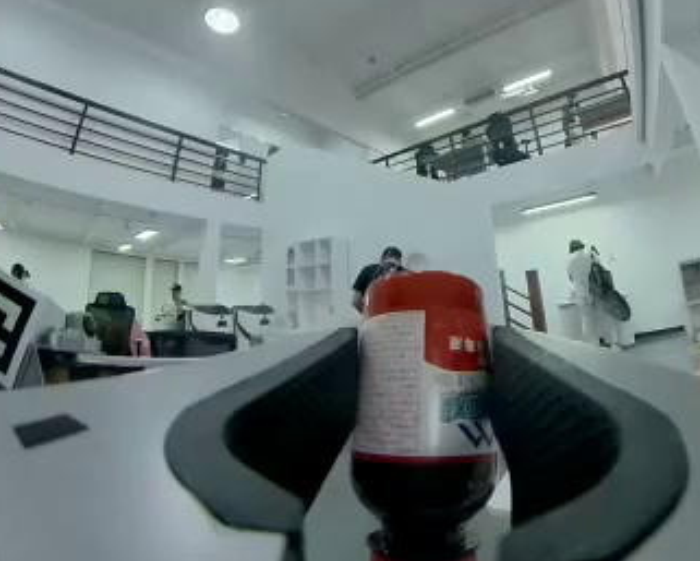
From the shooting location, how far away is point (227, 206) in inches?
213.98

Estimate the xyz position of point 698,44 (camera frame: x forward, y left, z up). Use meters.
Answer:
(0.826, -1.849, 1.133)

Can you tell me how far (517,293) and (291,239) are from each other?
3.33 meters

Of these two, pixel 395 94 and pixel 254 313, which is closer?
pixel 254 313

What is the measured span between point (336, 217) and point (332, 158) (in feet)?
2.95

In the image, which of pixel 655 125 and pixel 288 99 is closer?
pixel 655 125

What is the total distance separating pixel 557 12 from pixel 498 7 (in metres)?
1.16

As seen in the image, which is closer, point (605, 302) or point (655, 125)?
point (655, 125)

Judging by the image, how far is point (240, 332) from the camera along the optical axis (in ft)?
15.62

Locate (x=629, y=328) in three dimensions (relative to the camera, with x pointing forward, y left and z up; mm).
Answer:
(3807, -3829, -957)

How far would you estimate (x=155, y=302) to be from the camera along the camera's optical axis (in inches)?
355.36

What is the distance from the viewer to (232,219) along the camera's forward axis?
5481 millimetres

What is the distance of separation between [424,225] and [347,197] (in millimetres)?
1240

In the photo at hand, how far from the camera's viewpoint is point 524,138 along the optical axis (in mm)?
4244

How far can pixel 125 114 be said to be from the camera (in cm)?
433.8

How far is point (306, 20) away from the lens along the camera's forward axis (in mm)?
4570

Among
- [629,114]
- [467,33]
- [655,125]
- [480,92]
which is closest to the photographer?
[655,125]

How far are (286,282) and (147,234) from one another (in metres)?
3.10

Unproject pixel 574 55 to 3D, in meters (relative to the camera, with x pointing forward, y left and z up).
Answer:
(4.752, -4.649, 4.528)

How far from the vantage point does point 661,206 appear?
11.499ft

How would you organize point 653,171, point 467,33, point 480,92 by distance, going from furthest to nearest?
point 480,92 > point 467,33 > point 653,171

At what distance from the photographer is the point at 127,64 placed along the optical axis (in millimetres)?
4534

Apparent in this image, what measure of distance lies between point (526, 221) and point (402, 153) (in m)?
2.59
